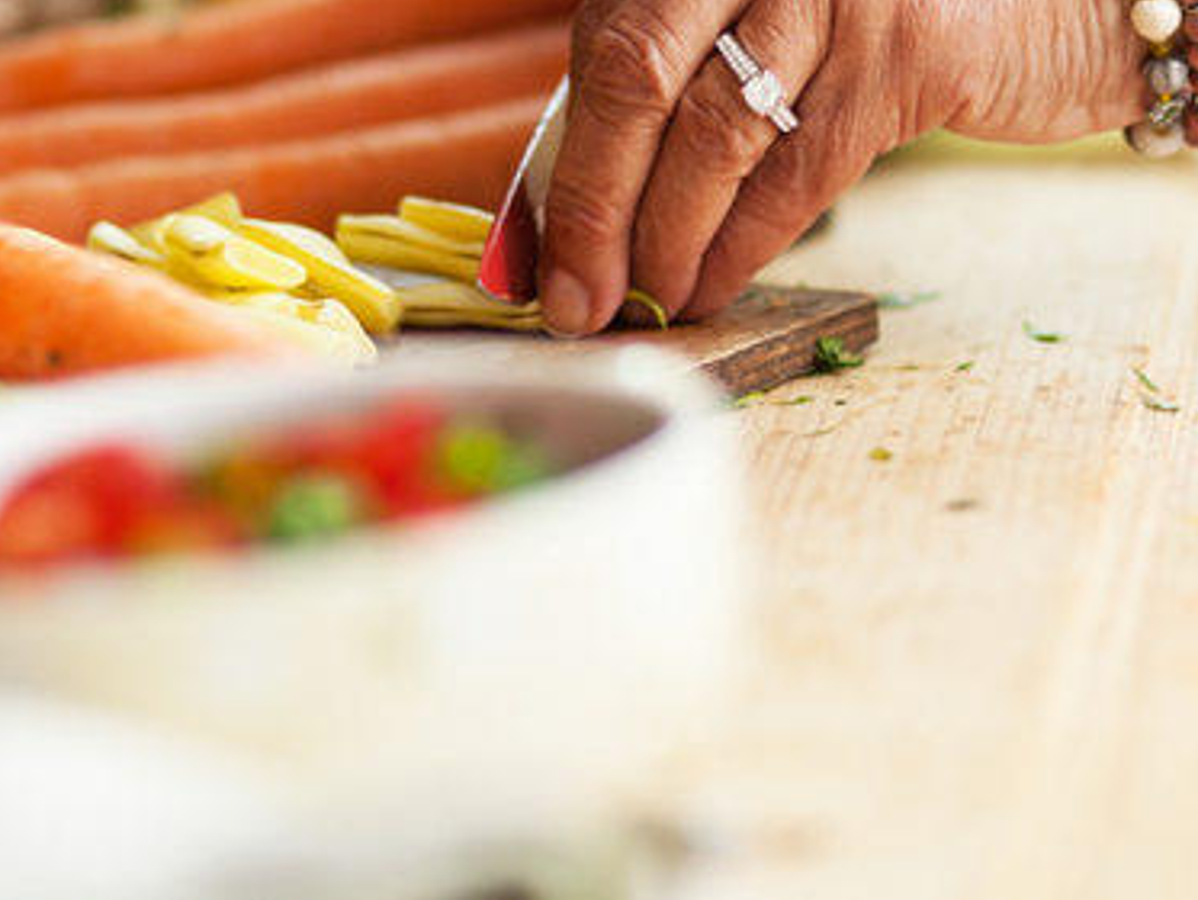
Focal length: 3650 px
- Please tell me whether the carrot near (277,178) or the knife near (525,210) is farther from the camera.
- The carrot is the farther one.
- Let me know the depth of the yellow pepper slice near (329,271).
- Roughly 0.660 m from the viewpoint.
